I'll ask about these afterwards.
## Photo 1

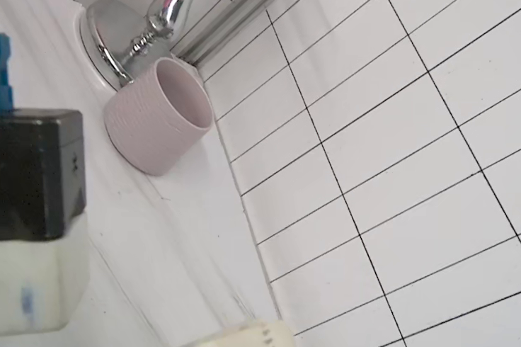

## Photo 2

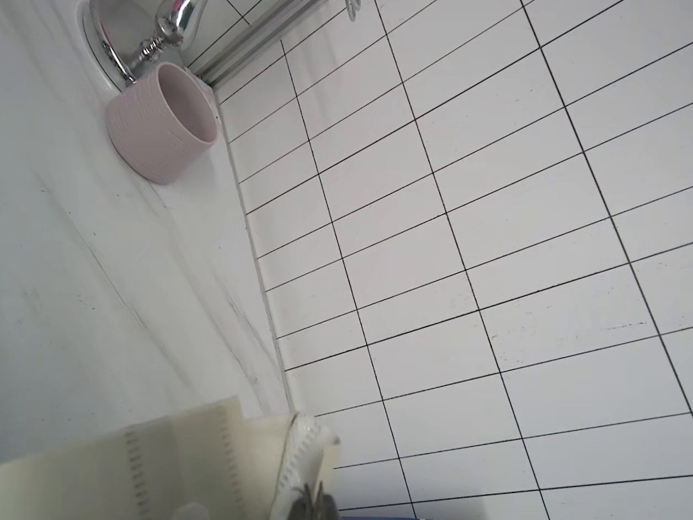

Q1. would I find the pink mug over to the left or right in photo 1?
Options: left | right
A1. left

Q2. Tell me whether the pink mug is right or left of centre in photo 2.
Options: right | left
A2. left

